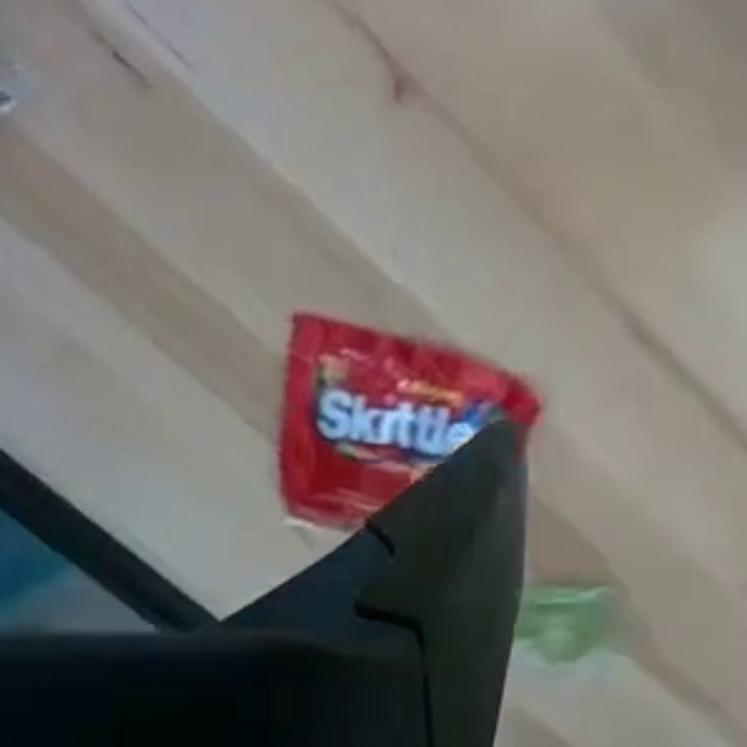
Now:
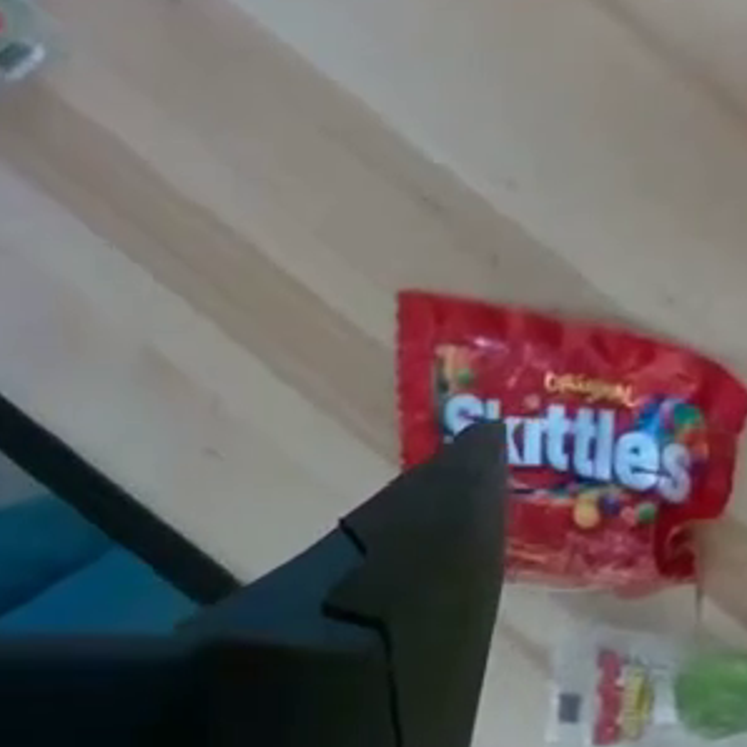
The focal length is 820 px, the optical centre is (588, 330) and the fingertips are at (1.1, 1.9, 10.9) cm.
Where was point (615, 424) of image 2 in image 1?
[448, 417]
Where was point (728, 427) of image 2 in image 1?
[522, 423]
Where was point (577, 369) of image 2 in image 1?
[425, 378]
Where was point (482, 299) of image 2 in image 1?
[358, 324]
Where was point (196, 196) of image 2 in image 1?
[137, 227]
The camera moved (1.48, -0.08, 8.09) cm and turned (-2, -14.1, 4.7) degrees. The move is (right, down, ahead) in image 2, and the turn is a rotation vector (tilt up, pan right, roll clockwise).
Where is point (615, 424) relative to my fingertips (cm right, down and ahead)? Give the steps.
Same point in image 1: (448, 417)
Lens distortion: small
Corrected for the turn = (448, 417) rotated by (2, 14.1, -4.7) degrees = (657, 390)
Shift in x = 657 - 615 = 42 px
Pixels from centre = 657 - 588 = 69 px
Depth = (focal length · move right - pixels from centre · move ahead) / shift = (820 · 1.48 - 69 · 8.09) / 42 = (1213.6 - 558.21) / 42 = 655.39 / 42 = 15.6 cm
Right of the camera = (x - centre x) · depth / focal length = (615 - 588) · 15.6 / 820 = 0.5 cm
Down from the camera = (y - centre y) · depth / focal length = (424 - 330) · 15.6 / 820 = 1.8 cm
Offset = (right, down, depth) - fingertips = (0.5, 1.8, 15.6) - (1.1, 1.9, 10.9) = (-0.6, -0.1, 4.7) cm
Between the fingers? no
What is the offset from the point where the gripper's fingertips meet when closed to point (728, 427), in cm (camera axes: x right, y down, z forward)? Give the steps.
Same point in image 1: (522, 423)
Lens distortion: small
Corrected for the turn = (522, 423) rotated by (2, 14.1, -4.7) degrees = (732, 392)
Shift in y = 392 - 427 = -35 px
Pixels from centre = 392 - 330 = 62 px
Depth = (focal length · move down - pixels from centre · move ahead) / shift = (820 · (-0.08) - 62 · 8.09) / (-35) = (-65.6 - 501.58) / (-35) = -567.18 / (-35) = 16.2 cm
Right of the camera = (x - centre x) · depth / focal length = (728 - 588) · 16.2 / 820 = 2.8 cm
Down from the camera = (y - centre y) · depth / focal length = (427 - 330) · 16.2 / 820 = 1.9 cm
Offset = (right, down, depth) - fingertips = (2.8, 1.9, 16.2) - (1.1, 1.9, 10.9) = (1.7, 0.0, 5.3) cm
Between the fingers? no
